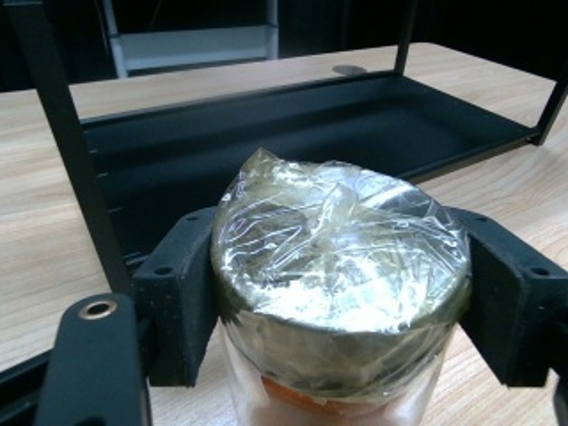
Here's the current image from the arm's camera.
**Any idea how far the jar at pixel (341, 267) is from the spot at pixel (334, 387)?
Options: 21 mm | 98 mm | 10 mm | 46 mm**
21 mm

**Could you figure out which of the spot at pixel (494, 157) and the spot at pixel (334, 387) is farther away?
Options: the spot at pixel (334, 387) | the spot at pixel (494, 157)**
the spot at pixel (494, 157)

**depth of the jar at pixel (341, 267)
Options: 19 mm | 10 mm | 37 mm | 72 mm**
72 mm

**what is distance of the spot at pixel (345, 325) to the camera
Options: 16 mm | 32 mm | 125 mm | 63 mm**
63 mm

**Quick one: the spot at pixel (357, 59) or the spot at pixel (272, 118), which is farther out from the camera?
Options: the spot at pixel (272, 118) | the spot at pixel (357, 59)**
the spot at pixel (357, 59)

**Q: distance between the spot at pixel (272, 118) and the spot at pixel (244, 286)?
Options: 201 mm | 562 mm | 399 mm | 283 mm**
283 mm

